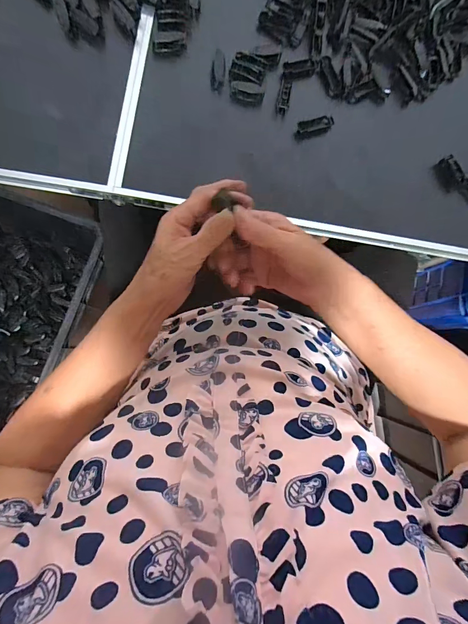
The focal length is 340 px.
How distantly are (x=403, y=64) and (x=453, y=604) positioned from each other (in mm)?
631

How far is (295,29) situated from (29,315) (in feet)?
2.818

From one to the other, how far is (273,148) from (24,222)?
708mm

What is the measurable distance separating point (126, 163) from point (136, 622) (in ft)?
1.535

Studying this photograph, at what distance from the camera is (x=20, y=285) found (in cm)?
88.7

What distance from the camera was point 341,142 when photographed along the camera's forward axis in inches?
19.61

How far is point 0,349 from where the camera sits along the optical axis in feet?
2.863

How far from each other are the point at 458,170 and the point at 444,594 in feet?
1.657

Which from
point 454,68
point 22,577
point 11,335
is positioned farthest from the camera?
point 11,335

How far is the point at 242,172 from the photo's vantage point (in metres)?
0.488

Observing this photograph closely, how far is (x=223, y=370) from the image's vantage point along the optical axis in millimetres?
302

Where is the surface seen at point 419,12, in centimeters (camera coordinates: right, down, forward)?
(27.0, -43.6, 49.1)

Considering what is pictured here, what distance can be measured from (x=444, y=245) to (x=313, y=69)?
319 mm

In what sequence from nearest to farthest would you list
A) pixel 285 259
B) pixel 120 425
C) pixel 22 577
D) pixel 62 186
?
1. pixel 22 577
2. pixel 120 425
3. pixel 285 259
4. pixel 62 186

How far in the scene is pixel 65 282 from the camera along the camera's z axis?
91.4 cm

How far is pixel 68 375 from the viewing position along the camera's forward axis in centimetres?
31.8

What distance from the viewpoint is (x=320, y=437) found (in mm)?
258

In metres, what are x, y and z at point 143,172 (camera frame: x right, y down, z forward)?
(-0.124, -0.190, 0.460)

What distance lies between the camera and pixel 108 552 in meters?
0.178

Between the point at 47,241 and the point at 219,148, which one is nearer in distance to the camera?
the point at 219,148

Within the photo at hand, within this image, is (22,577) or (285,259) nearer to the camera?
(22,577)

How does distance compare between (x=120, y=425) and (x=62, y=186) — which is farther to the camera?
(x=62, y=186)

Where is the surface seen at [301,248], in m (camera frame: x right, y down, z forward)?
(0.062, -0.058, 0.308)
